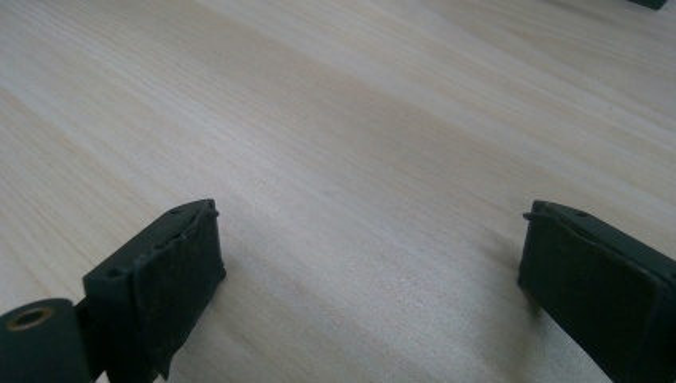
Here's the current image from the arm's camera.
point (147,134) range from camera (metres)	0.125
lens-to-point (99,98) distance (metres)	0.133
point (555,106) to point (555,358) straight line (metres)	0.090
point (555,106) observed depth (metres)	0.131
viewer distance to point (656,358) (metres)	0.056
